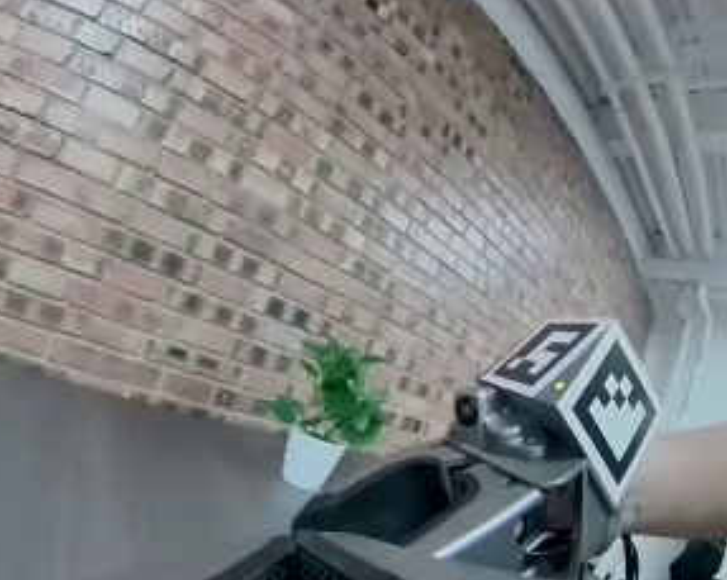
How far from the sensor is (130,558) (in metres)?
0.253

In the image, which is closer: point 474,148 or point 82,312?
point 82,312

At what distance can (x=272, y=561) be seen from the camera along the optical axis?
84mm

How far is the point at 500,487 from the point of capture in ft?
0.534

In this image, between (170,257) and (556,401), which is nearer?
(556,401)

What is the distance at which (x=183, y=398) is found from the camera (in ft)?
2.487

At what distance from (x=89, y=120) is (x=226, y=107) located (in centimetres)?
29.0

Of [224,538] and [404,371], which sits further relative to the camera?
[404,371]

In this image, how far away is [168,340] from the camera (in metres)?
0.732

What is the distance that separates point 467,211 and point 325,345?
2.261 feet

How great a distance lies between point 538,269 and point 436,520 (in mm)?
1673

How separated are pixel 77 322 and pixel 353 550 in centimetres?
76.0

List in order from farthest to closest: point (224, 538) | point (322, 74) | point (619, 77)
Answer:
1. point (619, 77)
2. point (322, 74)
3. point (224, 538)

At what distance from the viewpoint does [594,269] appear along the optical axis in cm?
206.3

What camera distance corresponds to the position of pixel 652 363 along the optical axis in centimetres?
302.7

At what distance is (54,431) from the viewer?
39.6cm

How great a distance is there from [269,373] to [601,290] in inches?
83.12

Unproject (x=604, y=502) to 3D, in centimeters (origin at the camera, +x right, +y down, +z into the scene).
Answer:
(11.8, 9.6, 15.4)

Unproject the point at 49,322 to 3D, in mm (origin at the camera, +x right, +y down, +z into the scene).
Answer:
(-595, 49, 579)

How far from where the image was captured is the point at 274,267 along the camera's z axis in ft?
2.881

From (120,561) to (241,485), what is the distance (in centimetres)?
28.9

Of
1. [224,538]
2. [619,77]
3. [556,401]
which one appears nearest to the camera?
[556,401]

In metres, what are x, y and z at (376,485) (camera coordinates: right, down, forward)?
(0.011, 0.121, 0.220)
